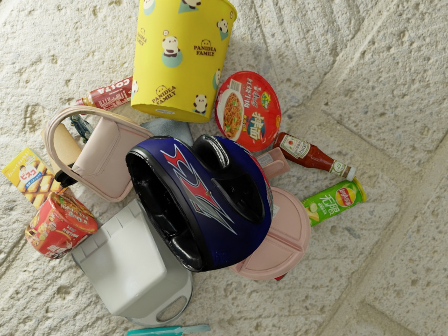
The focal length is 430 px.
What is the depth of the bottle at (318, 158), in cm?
103.5
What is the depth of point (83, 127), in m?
1.042
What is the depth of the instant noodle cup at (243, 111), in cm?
102.7
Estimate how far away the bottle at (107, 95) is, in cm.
105.6
